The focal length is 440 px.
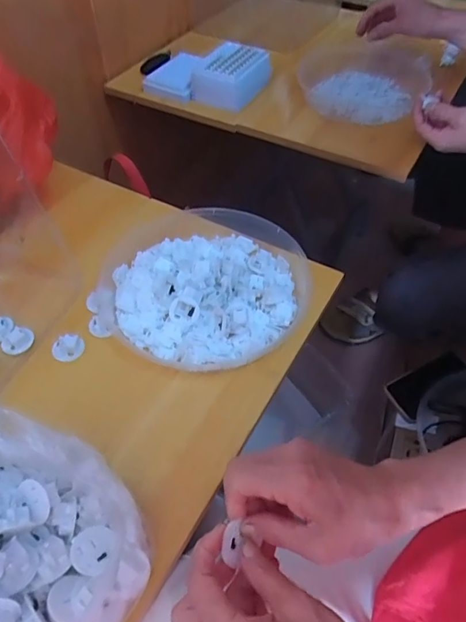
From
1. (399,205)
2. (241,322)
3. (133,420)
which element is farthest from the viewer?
(399,205)

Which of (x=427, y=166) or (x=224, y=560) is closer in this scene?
(x=224, y=560)

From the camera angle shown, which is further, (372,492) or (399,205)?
(399,205)

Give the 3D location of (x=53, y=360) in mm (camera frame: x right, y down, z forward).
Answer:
(-189, 52, 461)

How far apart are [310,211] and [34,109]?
1046mm

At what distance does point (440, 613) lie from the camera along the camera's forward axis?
311mm

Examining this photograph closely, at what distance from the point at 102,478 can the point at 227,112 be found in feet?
2.14

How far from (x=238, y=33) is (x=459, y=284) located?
0.82 meters

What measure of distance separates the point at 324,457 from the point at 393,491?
49mm

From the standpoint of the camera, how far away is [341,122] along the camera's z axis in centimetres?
74.2

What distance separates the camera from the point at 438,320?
2.196 ft

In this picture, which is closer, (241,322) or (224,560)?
(224,560)

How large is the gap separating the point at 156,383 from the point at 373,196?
1.12m

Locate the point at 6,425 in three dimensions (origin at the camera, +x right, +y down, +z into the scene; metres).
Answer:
(-0.159, 0.081, 0.309)

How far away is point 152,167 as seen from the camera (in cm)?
154.3

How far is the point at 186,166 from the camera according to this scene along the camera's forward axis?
1488 mm

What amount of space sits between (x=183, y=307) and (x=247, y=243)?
13.5cm

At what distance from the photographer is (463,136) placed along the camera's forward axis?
2.065ft

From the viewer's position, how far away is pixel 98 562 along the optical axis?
1.014 ft

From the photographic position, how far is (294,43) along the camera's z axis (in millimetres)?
1122

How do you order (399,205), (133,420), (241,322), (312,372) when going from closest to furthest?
(133,420) → (241,322) → (312,372) → (399,205)

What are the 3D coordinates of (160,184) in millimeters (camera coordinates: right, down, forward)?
(-266, -461, 1605)

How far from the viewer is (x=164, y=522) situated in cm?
36.9
